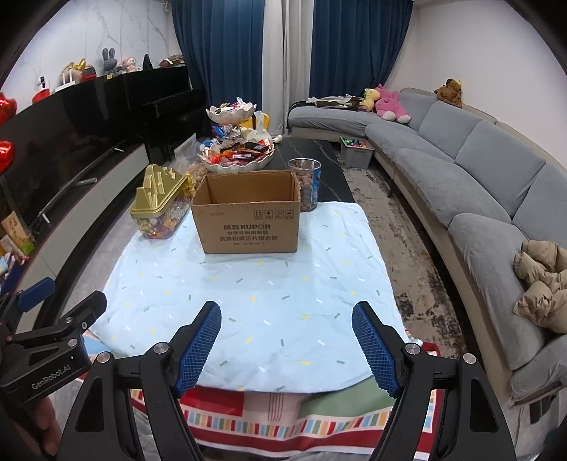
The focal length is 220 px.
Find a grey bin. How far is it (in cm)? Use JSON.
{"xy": [357, 157], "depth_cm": 174.5}
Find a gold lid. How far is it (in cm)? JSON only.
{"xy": [164, 183], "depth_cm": 53.8}
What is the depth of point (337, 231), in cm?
59.1
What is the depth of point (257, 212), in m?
0.440
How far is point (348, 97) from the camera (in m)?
1.951
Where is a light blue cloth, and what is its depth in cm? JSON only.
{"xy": [286, 337], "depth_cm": 37.9}
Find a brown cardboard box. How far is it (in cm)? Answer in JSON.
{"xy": [241, 212], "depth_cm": 43.8}
